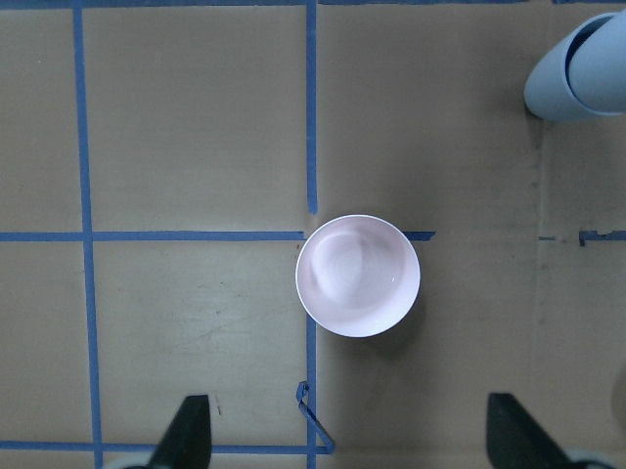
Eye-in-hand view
From where this photo was taken, how far away is the point at x=268, y=284?
(a) 48.0 centimetres (b) 104.9 centimetres
(a)
How far apart are the point at x=268, y=284 and the point at x=254, y=106 in real space, point to point?
(a) 33.6 centimetres (b) 18.6 centimetres
(b)
What's the depth to the point at x=5, y=141?
(a) 453.2 centimetres (b) 213.3 centimetres (c) 100.4 centimetres (d) 47.2 centimetres
(d)
Compute the depth of the point at x=233, y=454 in camera coordinates.
(a) 118.4 centimetres (b) 32.5 centimetres (c) 76.9 centimetres (d) 50.0 centimetres
(d)
what's the real distance the point at x=99, y=191 to the point at x=279, y=191
(a) 28.7 centimetres (b) 19.0 centimetres (c) 12.6 centimetres
(b)
